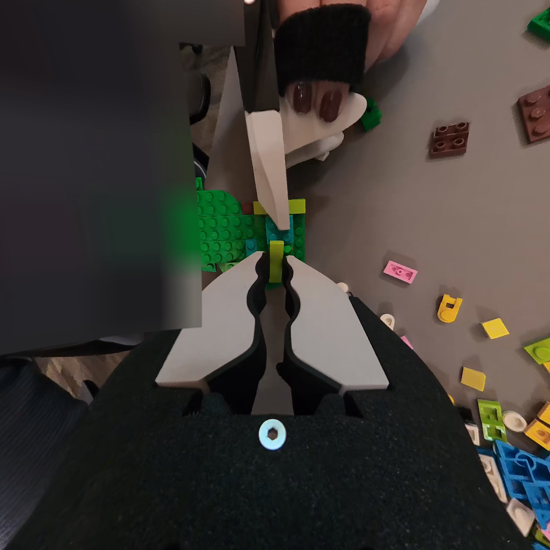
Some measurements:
### Estimate how far from the lens the pink plate at (400, 272) is.
13.7 cm.

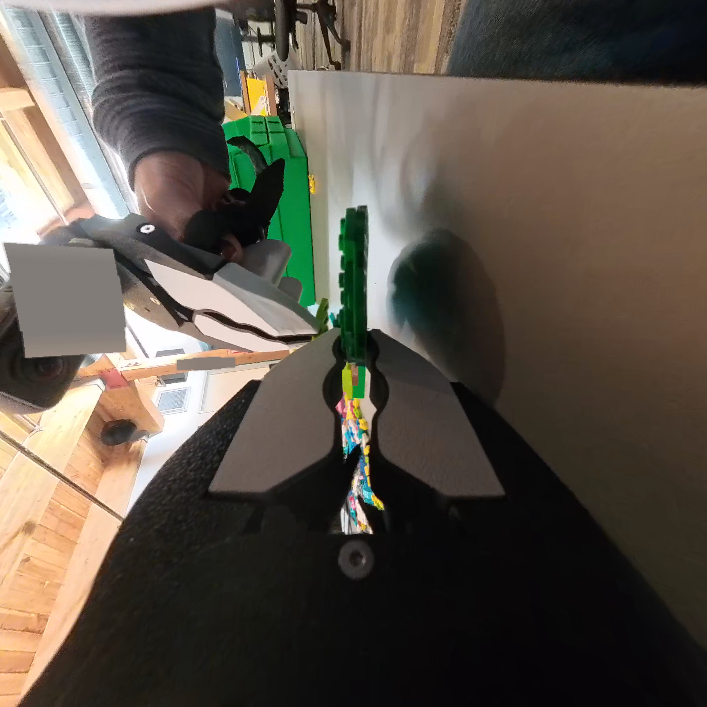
### Estimate how far from the lens the green baseplate at (354, 267) is.
10.1 cm.

